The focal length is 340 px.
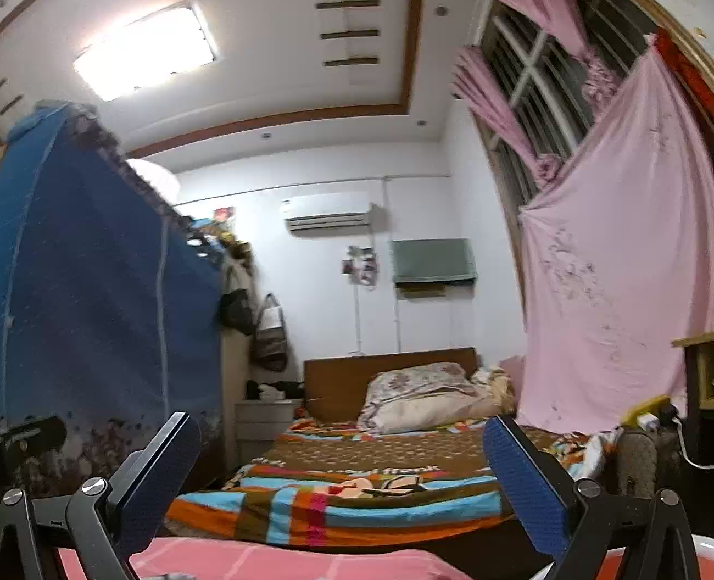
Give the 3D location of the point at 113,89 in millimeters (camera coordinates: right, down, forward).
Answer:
(-2311, -2047, 2218)

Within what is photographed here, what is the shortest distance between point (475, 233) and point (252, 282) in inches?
77.53

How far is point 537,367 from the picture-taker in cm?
160.7

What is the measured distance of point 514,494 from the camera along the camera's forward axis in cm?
9.4

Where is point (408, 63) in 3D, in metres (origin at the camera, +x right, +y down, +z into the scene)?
(0.462, -1.934, 2.396)

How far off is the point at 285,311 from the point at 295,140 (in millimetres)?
1772

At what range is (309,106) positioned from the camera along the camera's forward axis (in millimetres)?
2932

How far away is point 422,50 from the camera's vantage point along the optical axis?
2240 mm

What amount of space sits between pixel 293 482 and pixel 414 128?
328.9cm

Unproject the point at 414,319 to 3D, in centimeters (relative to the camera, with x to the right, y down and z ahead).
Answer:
(47.8, 24.5, 278.1)

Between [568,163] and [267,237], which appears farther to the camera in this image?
[267,237]

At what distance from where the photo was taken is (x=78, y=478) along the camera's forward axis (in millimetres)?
608

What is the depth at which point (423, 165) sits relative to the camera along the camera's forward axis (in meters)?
3.239

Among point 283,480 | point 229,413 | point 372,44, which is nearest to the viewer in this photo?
point 283,480

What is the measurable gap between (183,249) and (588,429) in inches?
80.93

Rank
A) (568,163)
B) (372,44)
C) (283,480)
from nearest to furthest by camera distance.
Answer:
(283,480), (568,163), (372,44)

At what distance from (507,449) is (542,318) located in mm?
1784

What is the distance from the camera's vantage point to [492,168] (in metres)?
2.116

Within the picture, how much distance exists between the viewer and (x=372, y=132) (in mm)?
3190

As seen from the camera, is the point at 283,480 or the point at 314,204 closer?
the point at 283,480

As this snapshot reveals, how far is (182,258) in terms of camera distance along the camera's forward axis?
60.88 inches

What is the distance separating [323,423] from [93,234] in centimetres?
197.2
